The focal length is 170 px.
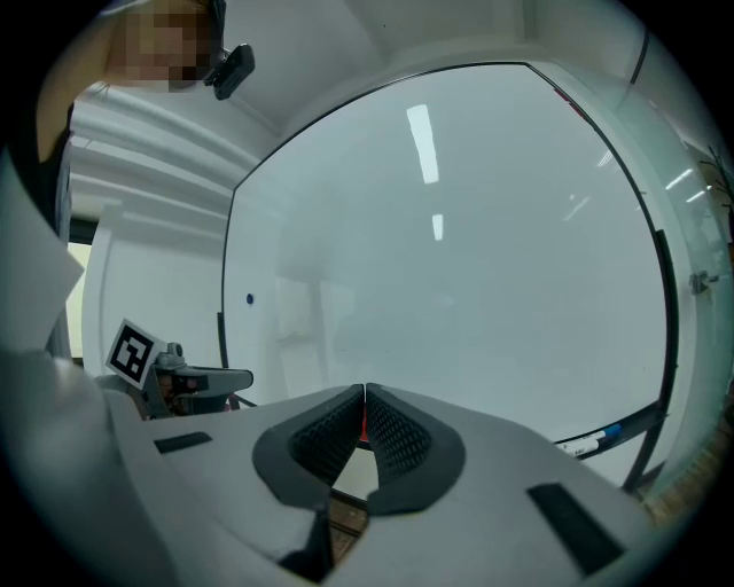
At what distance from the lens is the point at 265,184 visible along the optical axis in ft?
1.622

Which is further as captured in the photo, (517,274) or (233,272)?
(233,272)

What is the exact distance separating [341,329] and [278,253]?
0.266 metres

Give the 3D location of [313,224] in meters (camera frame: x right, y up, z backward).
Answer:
(-0.116, 0.159, -0.359)

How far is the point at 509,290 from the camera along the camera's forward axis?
0.194 metres

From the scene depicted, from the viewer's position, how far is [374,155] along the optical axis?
11.98 inches

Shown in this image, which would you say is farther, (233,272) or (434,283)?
(233,272)

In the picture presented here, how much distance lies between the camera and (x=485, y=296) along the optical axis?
20.8 cm

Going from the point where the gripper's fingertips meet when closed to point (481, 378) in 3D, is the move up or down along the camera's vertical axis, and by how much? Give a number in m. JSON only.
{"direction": "down", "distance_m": 0.062}

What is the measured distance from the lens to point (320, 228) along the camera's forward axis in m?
0.348

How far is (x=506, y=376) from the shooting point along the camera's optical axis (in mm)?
185

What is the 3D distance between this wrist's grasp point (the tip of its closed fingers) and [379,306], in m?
0.177

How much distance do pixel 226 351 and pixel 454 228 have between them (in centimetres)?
78.5

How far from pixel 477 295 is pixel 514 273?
0.198 ft

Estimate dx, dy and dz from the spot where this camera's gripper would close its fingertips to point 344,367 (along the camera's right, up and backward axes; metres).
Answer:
(-0.031, -0.076, -0.192)

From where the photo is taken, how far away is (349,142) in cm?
34.0

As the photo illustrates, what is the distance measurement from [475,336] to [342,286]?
229mm

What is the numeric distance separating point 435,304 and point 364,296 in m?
0.115

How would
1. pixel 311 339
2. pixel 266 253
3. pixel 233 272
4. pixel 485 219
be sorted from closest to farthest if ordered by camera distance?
pixel 485 219 → pixel 311 339 → pixel 266 253 → pixel 233 272

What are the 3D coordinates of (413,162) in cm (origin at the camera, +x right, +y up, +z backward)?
(8.7, 24.5, -26.6)

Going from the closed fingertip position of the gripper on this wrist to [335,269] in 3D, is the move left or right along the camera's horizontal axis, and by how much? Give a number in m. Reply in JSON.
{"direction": "left", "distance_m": 0.050}

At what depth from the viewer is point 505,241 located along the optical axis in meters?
0.198

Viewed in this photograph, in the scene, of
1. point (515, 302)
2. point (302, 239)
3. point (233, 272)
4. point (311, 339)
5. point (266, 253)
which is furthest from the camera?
point (233, 272)

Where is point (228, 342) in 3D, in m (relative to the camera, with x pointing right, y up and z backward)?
(-0.499, -0.169, -0.525)

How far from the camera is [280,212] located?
0.424m

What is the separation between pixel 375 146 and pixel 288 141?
0.421m

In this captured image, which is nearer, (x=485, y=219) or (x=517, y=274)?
(x=517, y=274)
